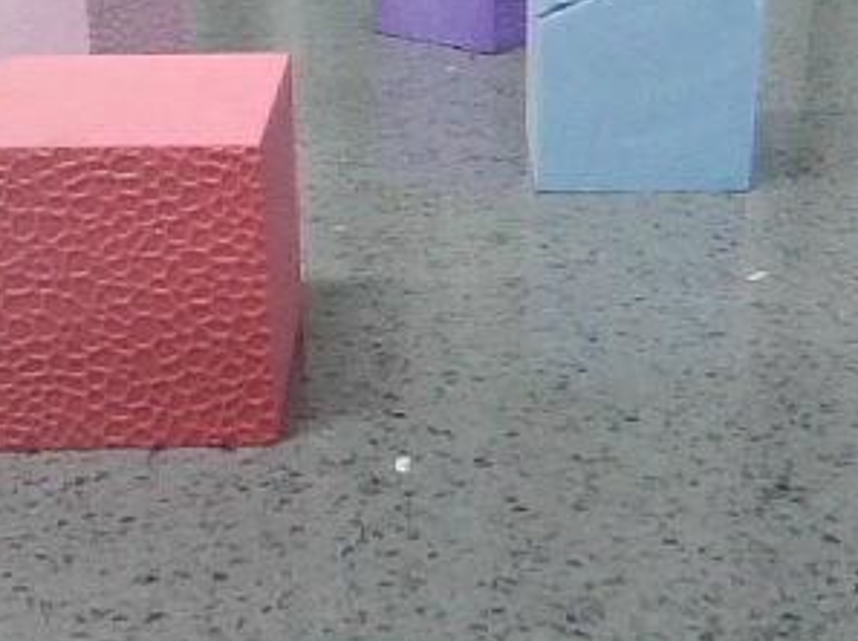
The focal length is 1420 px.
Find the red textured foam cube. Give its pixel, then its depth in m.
(105, 241), 0.249 m
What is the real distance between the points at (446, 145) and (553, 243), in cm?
16.4
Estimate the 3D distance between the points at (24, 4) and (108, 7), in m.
0.024
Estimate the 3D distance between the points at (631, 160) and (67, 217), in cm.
18.3
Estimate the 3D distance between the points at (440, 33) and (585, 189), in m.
0.169
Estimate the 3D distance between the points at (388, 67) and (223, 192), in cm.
32.0
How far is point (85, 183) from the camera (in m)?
0.245
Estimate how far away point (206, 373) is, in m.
0.260
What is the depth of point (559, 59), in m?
0.377
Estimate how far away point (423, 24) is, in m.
0.542
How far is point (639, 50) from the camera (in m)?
0.376
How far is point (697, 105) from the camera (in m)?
0.381
